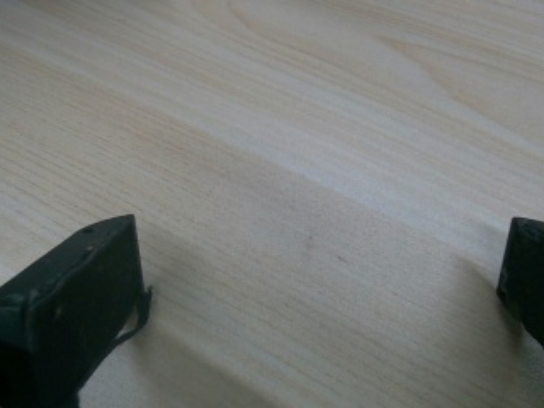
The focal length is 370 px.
Say which is nearer to the lens: the surface at (203, 191) or the surface at (97, 68).
Options: the surface at (203, 191) | the surface at (97, 68)
the surface at (203, 191)
Which is closer to the camera if you compare the surface at (0, 359) and the surface at (362, 260)?
Options: the surface at (0, 359) | the surface at (362, 260)
the surface at (0, 359)
What depth does the camera see the surface at (21, 77) at?
Options: 5.4 in | 3.6 in | 8.1 in | 12.1 in
5.4 in
how far apart the surface at (196, 28) and the surface at (97, 68)
Options: 3.3 in | 6.6 in | 1.6 in | 13.5 in
1.6 in
How far off is the surface at (196, 28) from whoever took this picture?
Options: 5.8 in | 40.6 in | 21.2 in | 11.1 in
5.8 in
Based on this photo, what's the distance between the surface at (203, 191) and the surface at (483, 33)?
Options: 4.9 in | 2.5 in
4.9 in
Depth reading at the surface at (483, 33)?
Options: 5.5 in | 10.1 in
5.5 in
How far is the surface at (21, 77) away from the surface at (362, 260)?
Options: 8.8 in | 5.4 in
5.4 in
